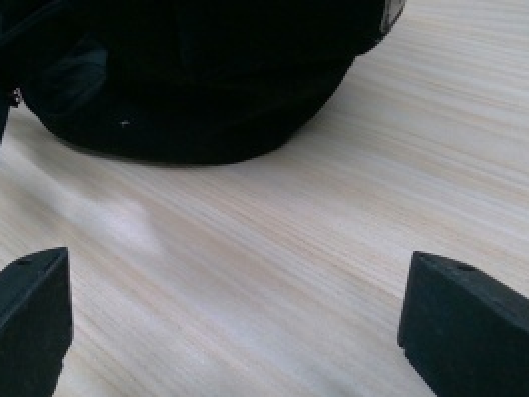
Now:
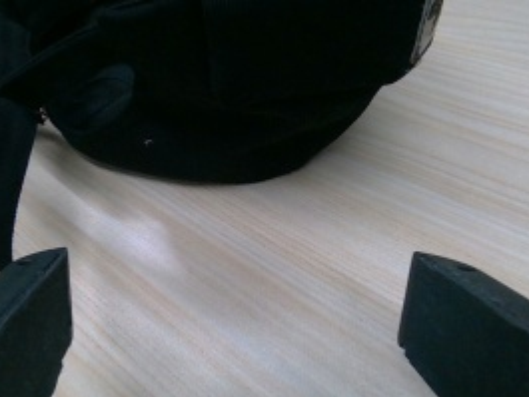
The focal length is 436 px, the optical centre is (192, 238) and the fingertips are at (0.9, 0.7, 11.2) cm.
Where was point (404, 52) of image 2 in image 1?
[373, 20]
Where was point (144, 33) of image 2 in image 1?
[111, 6]
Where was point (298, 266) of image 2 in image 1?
[276, 243]
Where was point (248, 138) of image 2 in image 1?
[224, 116]
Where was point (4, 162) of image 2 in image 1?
out of view
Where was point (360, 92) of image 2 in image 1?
[332, 64]
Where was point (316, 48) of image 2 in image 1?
[283, 17]
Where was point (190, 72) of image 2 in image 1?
[160, 47]
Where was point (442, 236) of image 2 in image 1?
[419, 210]
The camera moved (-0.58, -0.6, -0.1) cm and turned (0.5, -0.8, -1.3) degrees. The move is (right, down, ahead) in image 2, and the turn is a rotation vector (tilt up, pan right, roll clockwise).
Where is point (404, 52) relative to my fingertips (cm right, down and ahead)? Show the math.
Match in image 1: (373, 20)
Lens distortion: small
Without the rotation = (373, 20) rotated by (-0.5, 0.8, 1.3) degrees = (384, 28)
Shift in y = 28 - 52 = -24 px
Pixels from centre = 28 - 238 = -210 px
Depth = (focal length · move down - pixels from centre · move ahead) / shift = (436 · (-0.6) - (-210) · (-0.1)) / (-24) = (-261.6 - 21) / (-24) = -282.6 / (-24) = 11.8 cm
Right of the camera = (x - centre x) · depth / focal length = (404 - 192) · 11.8 / 436 = 5.7 cm
Down from the camera = (y - centre y) · depth / focal length = (52 - 238) · 11.8 / 436 = -5.0 cm
Offset = (right, down, depth) - fingertips = (5.7, -5.0, 11.8) - (0.9, 0.7, 11.2) = (4.8, -5.7, 0.6) cm
Between the fingers? no
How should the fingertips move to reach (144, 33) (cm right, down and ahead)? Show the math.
Match in image 1: (111, 6)
Lens distortion: small
Without the rotation = (111, 6) rotated by (-0.5, 0.8, 1.3) degrees = (123, 10)
Shift in y = 10 - 33 = -23 px
Pixels from centre = 10 - 238 = -228 px
Depth = (focal length · move down - pixels from centre · move ahead) / shift = (436 · (-0.6) - (-228) · (-0.1)) / (-23) = (-261.6 - 22.8) / (-23) = -284.4 / (-23) = 12.4 cm
Right of the camera = (x - centre x) · depth / focal length = (144 - 192) · 12.4 / 436 = -1.4 cm
Down from the camera = (y - centre y) · depth / focal length = (33 - 238) · 12.4 / 436 = -5.8 cm
Offset = (right, down, depth) - fingertips = (-1.4, -5.8, 12.4) - (0.9, 0.7, 11.2) = (-2.3, -6.5, 1.2) cm
Between the fingers? no
